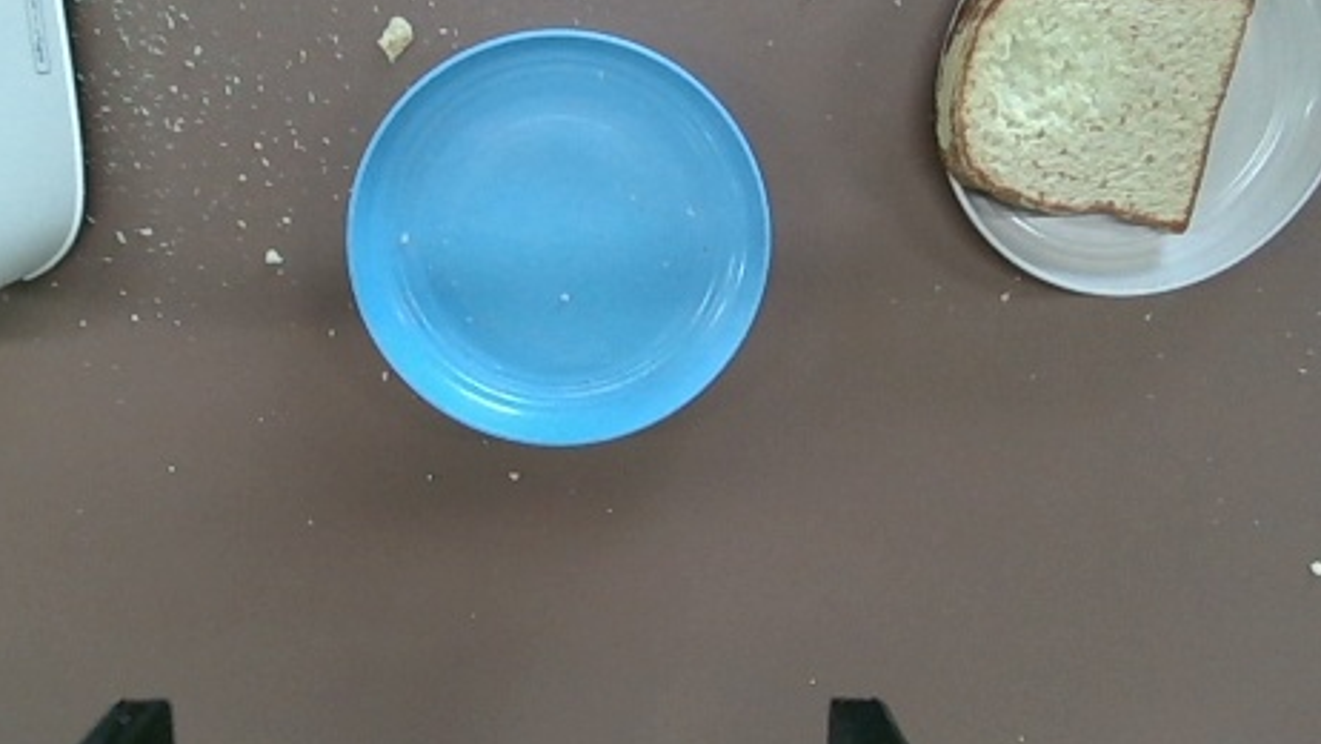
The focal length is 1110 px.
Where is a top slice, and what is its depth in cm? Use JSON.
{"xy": [1085, 78], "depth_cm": 49.3}
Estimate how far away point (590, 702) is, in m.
0.607
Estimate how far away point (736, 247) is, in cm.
52.9
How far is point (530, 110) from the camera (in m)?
0.517
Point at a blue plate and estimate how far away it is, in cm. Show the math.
Position in the image: (556, 204)
Endpoints: (350, 237), (770, 237)
Span in the image = 770 - 350 = 420 px
Actual span ≈ 19.6 cm
Depth = focal length * actual span / span in the image = 1110 * 19.6 / 420 = 51.8 cm
